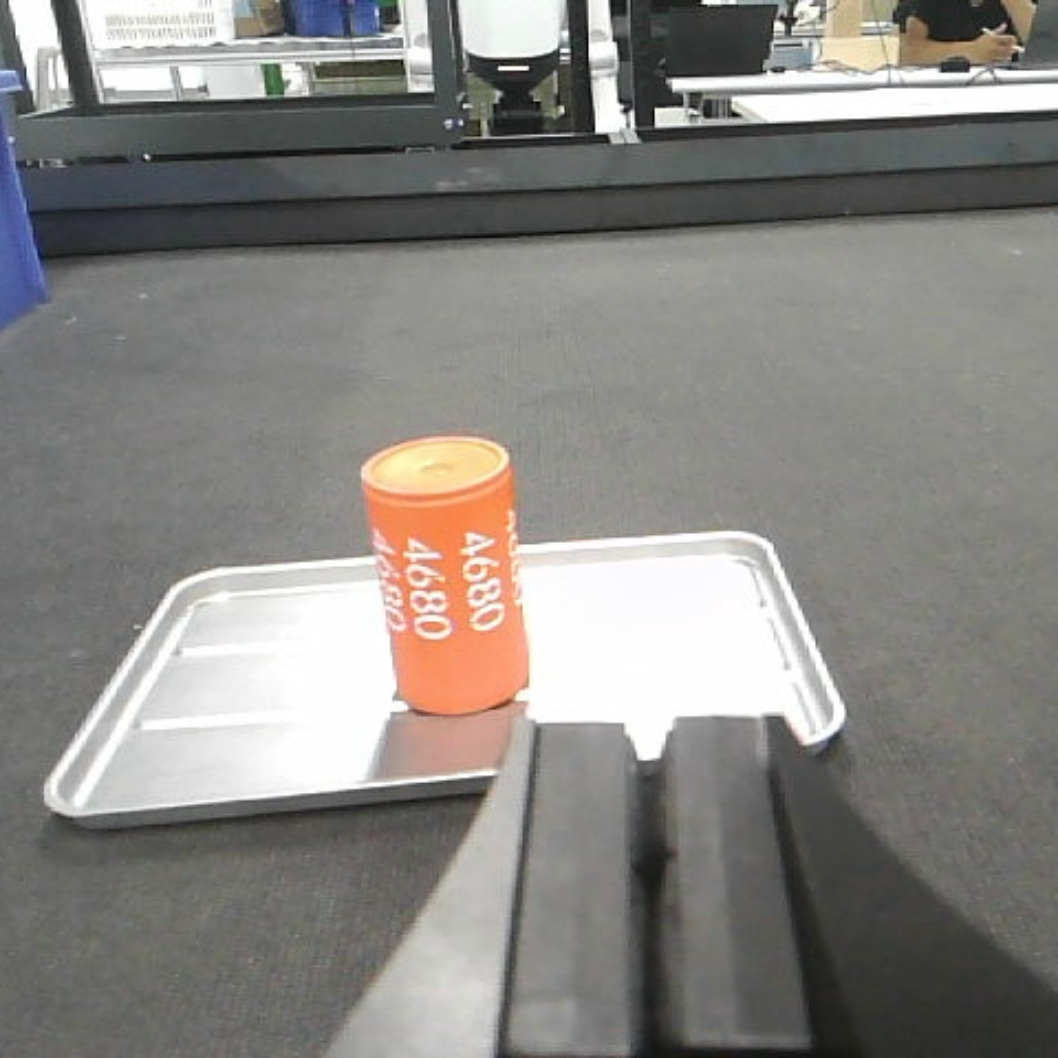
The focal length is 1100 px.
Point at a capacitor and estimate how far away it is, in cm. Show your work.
Location: (444, 576)
Endpoints: (431, 436), (473, 711)
Size in pixels = sqrt((473 - 431)^2 + (711 - 436)^2) = 278 px
True size: about 9.1 cm
Depth = focal length * true size / size in pixels = 1100 * 9.1 / 278 = 36.0 cm
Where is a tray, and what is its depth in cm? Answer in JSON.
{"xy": [265, 706], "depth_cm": 36.5}
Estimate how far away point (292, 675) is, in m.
0.381
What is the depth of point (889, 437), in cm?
57.3
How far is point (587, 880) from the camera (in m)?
0.089
